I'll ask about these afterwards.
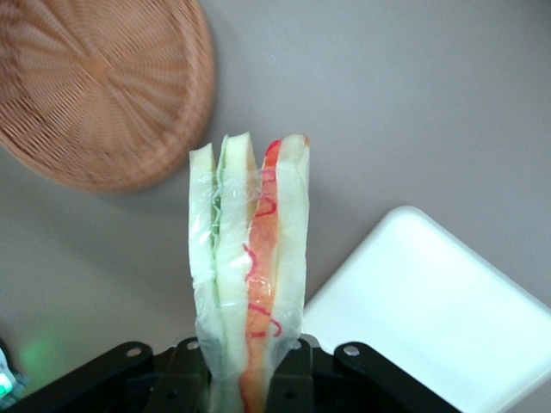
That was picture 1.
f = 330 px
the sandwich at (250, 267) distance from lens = 5.0 inches.
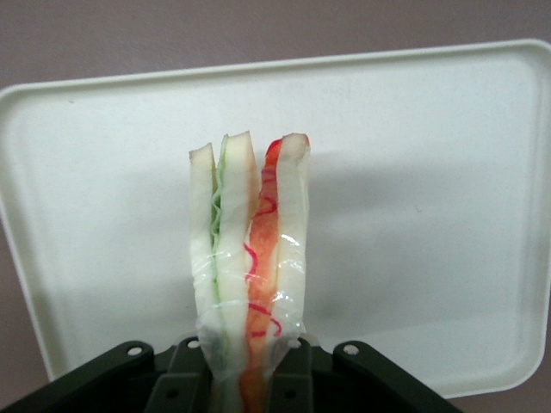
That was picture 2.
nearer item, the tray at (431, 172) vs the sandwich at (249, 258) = The sandwich.
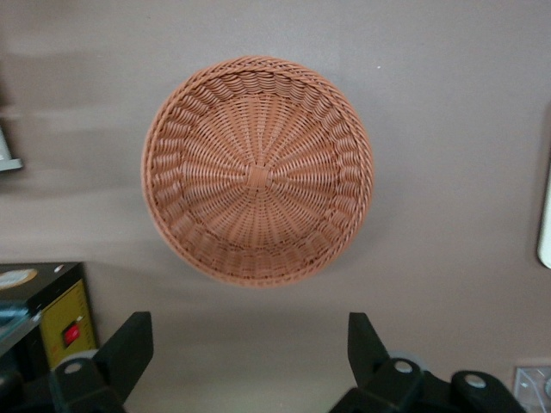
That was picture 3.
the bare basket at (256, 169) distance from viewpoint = 18.2 inches.
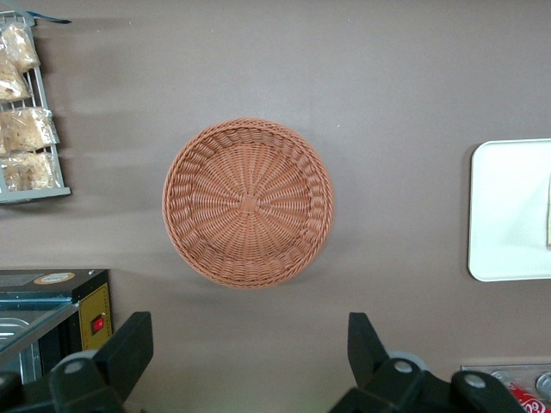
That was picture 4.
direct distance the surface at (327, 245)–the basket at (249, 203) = 6.5 inches.
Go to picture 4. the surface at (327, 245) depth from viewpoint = 25.0 inches.
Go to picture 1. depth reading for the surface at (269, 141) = 17.3 inches.
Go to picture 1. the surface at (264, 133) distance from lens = 17.2 inches.
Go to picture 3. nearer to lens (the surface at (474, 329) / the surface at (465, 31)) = The surface at (465, 31).
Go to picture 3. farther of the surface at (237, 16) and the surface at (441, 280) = The surface at (441, 280).
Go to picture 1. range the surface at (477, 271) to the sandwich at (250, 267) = 18.5 inches.
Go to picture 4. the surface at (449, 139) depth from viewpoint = 24.0 inches.
